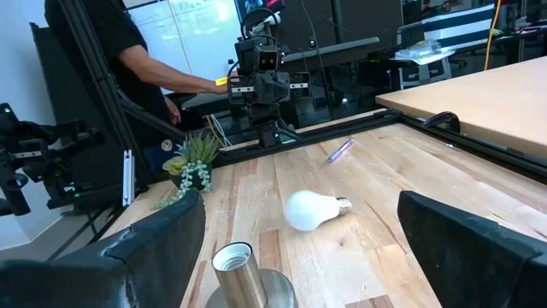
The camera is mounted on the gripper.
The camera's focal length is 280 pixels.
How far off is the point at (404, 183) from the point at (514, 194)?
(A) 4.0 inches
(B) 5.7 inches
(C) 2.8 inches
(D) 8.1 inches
B
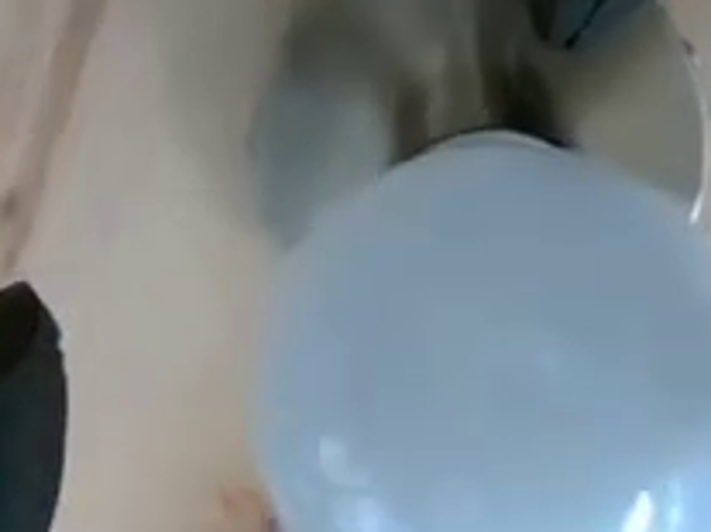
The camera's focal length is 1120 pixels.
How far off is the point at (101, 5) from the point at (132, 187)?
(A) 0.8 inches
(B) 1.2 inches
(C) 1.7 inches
C
